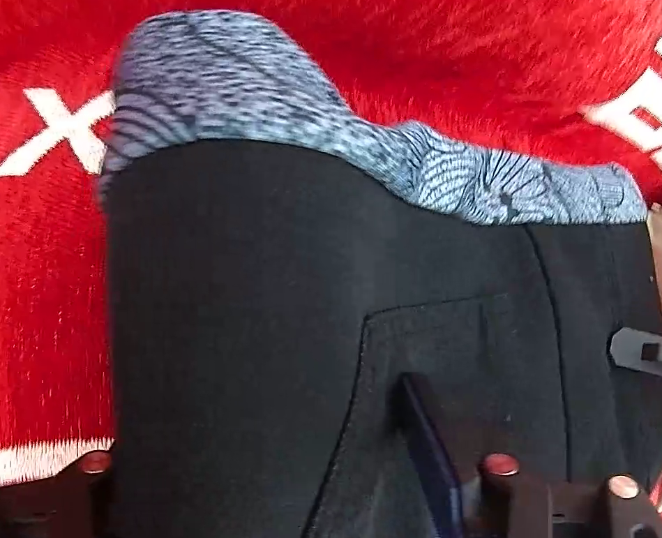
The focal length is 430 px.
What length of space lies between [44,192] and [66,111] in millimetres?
41

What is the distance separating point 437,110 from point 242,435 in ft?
0.79

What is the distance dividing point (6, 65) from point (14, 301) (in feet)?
0.38

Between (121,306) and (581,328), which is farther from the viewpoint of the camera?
(581,328)

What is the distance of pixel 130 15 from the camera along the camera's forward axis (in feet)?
0.49

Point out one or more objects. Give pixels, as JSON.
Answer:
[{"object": "patch pocket", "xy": [401, 455]}, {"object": "blue-grey patterned band", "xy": [241, 92]}, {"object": "black pants", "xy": [268, 350]}]

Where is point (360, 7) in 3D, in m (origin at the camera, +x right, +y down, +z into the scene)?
(0.014, -0.112, 0.161)

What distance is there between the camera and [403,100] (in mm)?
248

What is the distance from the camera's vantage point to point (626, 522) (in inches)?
2.23

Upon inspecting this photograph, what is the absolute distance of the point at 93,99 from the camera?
16.5 cm

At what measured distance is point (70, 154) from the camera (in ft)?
0.52

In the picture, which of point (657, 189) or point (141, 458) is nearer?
point (141, 458)

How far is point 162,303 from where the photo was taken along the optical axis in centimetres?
9.3

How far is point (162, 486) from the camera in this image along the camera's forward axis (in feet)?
0.25

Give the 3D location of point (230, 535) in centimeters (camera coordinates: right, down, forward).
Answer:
(-2.0, 5.5, 7.5)

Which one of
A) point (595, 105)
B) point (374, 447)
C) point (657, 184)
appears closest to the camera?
point (374, 447)

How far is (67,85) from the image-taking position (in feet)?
0.53

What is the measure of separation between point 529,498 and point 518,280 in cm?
11.0
